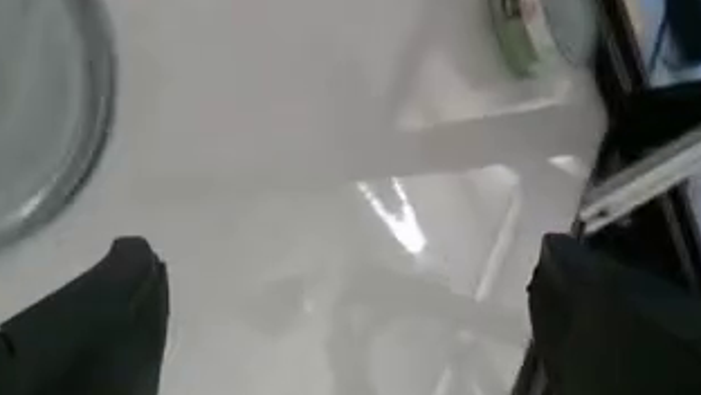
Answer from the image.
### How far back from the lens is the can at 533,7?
441 millimetres

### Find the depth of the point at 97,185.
212 millimetres

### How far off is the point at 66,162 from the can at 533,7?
322 millimetres

